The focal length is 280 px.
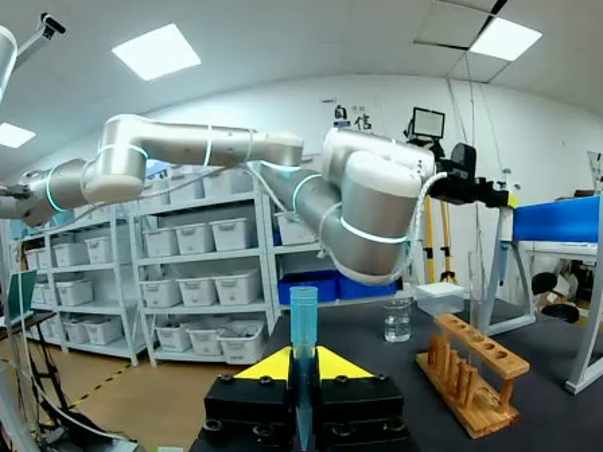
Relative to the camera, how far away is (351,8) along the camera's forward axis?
1.641 meters

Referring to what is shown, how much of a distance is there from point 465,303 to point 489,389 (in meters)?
0.490

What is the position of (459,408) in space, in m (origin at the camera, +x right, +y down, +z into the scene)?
(0.198, 0.224, 0.259)

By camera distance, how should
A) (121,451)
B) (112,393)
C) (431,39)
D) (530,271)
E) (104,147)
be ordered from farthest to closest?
1. (530,271)
2. (431,39)
3. (112,393)
4. (121,451)
5. (104,147)

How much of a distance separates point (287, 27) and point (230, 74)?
81.6cm

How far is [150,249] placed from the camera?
218.2 centimetres

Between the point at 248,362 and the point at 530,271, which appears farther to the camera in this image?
the point at 530,271

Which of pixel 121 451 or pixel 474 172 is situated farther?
pixel 121 451

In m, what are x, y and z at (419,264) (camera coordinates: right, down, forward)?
(1.050, 0.331, 2.367)

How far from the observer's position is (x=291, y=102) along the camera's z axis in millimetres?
2645

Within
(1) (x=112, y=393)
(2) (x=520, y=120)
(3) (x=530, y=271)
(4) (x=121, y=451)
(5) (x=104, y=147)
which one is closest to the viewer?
(5) (x=104, y=147)

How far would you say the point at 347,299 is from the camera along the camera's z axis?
1.927 metres

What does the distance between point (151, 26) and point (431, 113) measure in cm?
215.5

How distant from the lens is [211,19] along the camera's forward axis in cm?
162.1

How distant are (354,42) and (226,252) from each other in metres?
2.077

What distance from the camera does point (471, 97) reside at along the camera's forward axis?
250.6 cm

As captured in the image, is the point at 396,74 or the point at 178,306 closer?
the point at 178,306

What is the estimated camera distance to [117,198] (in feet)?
1.664

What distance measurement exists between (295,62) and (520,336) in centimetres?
268.4

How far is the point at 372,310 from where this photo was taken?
84.6 centimetres

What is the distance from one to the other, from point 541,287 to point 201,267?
9.335 ft

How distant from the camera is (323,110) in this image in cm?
262.0

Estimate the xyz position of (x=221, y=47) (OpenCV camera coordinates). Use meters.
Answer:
(-0.675, -1.519, 1.994)
